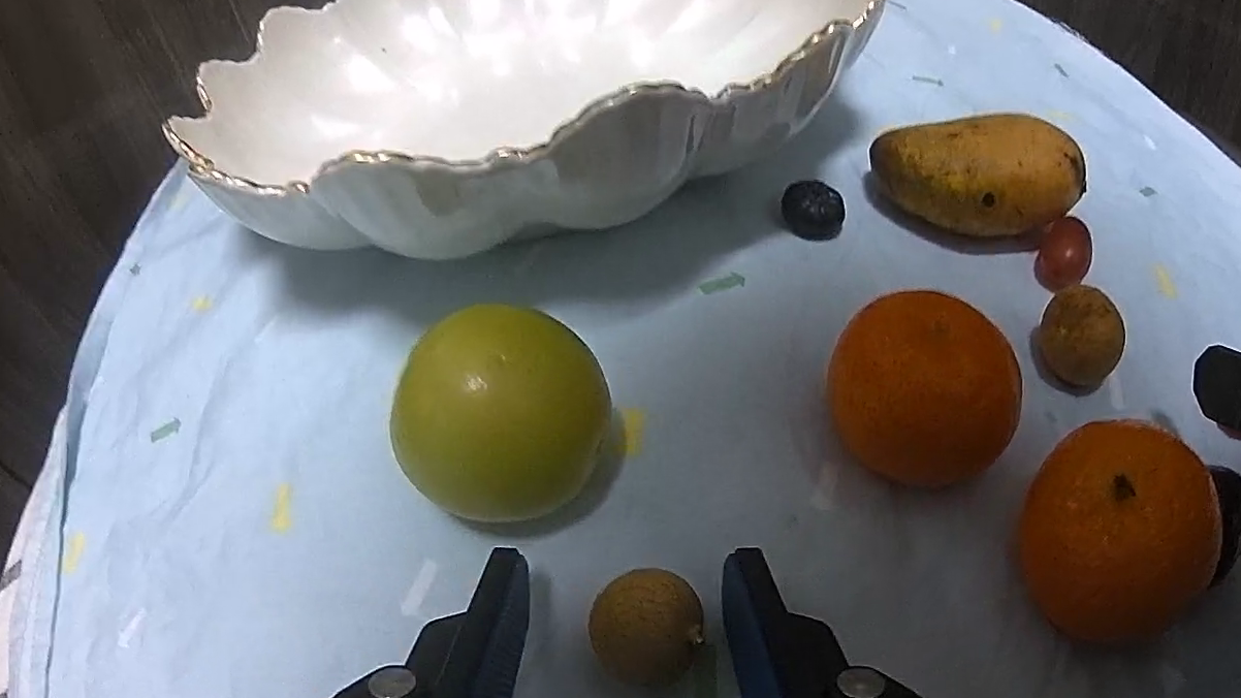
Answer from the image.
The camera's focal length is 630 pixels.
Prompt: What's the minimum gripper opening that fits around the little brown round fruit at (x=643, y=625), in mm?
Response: About 21 millimeters, judging by the image.

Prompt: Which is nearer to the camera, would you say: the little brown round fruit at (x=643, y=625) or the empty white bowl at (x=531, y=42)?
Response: That's the little brown round fruit.

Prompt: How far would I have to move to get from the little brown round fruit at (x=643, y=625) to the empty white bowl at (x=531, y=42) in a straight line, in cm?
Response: I get 30.0 centimeters.

